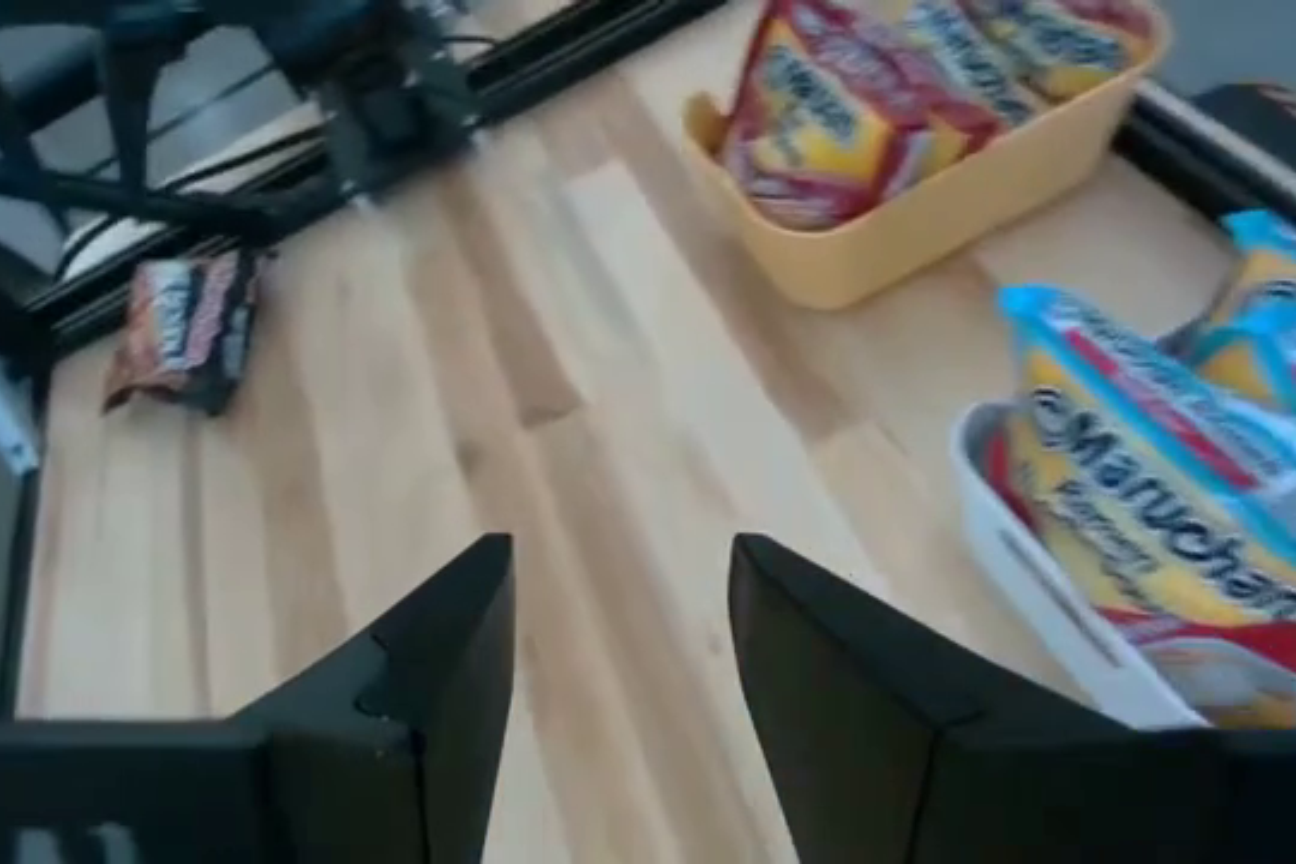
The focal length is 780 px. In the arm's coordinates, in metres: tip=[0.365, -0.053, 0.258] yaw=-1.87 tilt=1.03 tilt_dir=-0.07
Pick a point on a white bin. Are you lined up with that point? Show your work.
White bin: pixel (1047, 589)
Where the gripper would land if lowered straight down: (809, 845)
Gap right in the image ≈ 0.102 m
Gap up in the image ≈ 0.071 m
Image right, in the arm's axes = (cos(yaw), sin(yaw)) = (cos(-1.87), sin(-1.87)) = (-0.295, -0.956)
Image up, in the arm's axes = (-sin(yaw), cos(yaw)) = (0.956, -0.295)
Move = gap right · image right + gap up · image up = 0.102 · (-0.295, -0.956) + 0.071 · (0.956, -0.295) = (0.038, -0.118) m
Goal = tip + move = (0.365, -0.053) + (0.038, -0.118) = (0.403, -0.171) m
Length of the move = √(0.038² + (-0.118)²) = 0.124 m
Lined up (within 0.02 m)? 0.124 ≥ 0.02, so no
